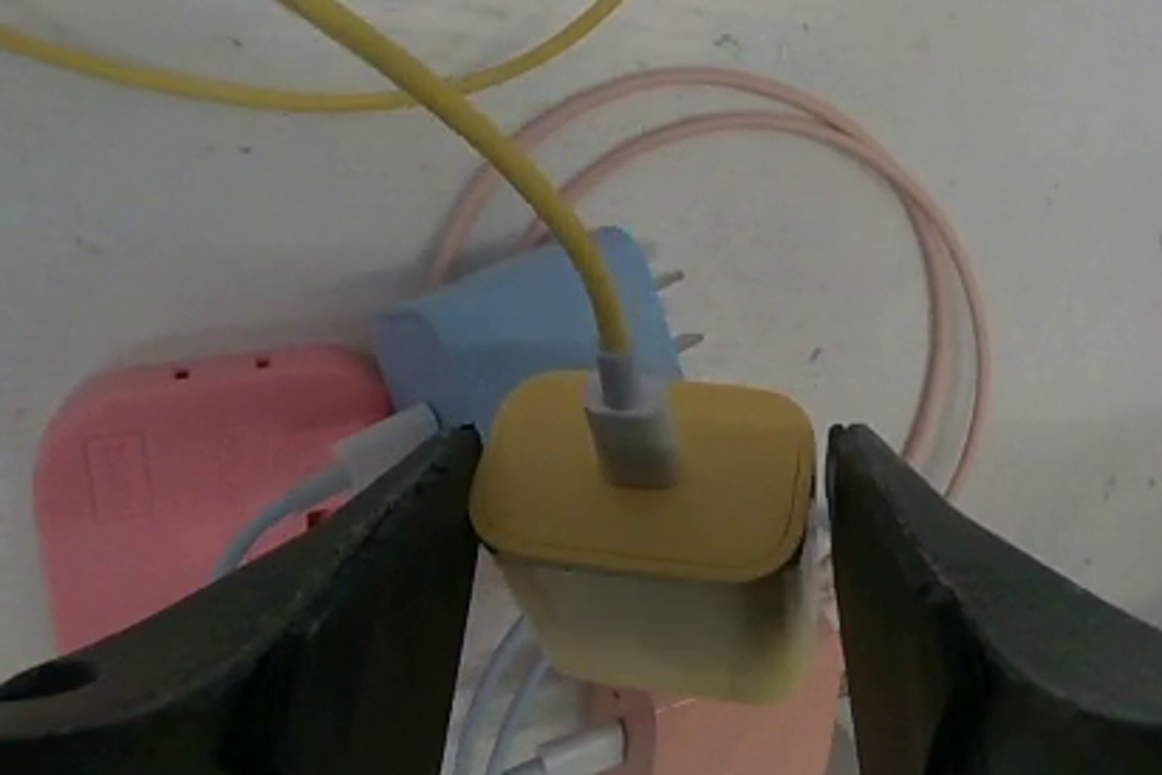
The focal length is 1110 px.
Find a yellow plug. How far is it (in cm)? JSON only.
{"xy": [679, 586], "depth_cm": 13.1}
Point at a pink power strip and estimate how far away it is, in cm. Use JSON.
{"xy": [156, 459], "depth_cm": 17.4}
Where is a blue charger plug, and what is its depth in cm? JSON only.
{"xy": [453, 349], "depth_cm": 17.3}
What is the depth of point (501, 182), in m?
0.20
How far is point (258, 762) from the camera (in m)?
0.07
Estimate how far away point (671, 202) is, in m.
0.22
